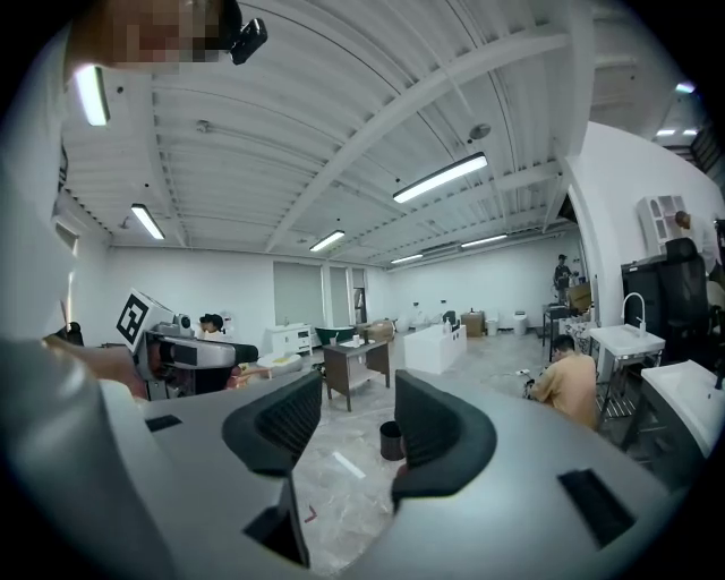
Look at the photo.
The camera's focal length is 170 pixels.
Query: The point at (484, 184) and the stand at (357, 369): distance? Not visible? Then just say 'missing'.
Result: 12 ft.
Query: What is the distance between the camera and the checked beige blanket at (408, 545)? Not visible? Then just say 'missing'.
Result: missing
